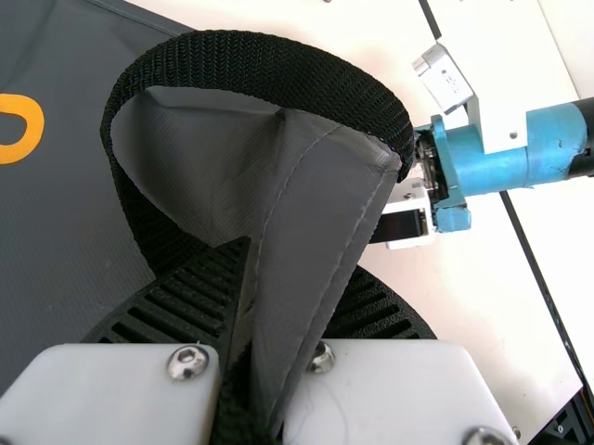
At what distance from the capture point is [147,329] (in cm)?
8.2

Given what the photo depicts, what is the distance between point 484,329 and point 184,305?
413 mm

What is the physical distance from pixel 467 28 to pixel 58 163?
0.56m

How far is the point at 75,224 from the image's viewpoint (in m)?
0.26

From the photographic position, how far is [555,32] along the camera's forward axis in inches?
24.79

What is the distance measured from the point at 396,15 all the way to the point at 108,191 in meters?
0.42

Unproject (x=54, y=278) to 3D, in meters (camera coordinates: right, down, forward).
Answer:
(-0.167, 0.042, 0.246)

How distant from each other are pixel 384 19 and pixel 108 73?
34.6 cm

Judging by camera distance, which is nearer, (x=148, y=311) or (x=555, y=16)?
(x=148, y=311)

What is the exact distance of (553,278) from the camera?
47.7 centimetres

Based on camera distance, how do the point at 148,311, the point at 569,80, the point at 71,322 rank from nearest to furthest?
the point at 148,311 → the point at 71,322 → the point at 569,80

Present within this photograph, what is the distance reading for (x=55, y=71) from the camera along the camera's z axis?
277 millimetres

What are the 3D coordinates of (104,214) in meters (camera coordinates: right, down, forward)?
(-0.143, -0.002, 0.267)

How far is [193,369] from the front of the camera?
68 millimetres

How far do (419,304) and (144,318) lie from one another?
13.70 inches

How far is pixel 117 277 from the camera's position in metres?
0.26

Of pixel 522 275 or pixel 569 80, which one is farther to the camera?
pixel 569 80

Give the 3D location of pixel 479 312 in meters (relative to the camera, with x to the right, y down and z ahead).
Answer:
(0.209, 0.110, 0.412)

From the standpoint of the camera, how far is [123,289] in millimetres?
259

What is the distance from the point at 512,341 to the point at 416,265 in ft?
0.51

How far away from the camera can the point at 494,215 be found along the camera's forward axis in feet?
1.51

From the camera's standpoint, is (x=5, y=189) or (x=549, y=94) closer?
(x=5, y=189)

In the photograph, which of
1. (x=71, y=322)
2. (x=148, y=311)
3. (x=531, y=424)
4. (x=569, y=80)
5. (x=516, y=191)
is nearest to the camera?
(x=148, y=311)
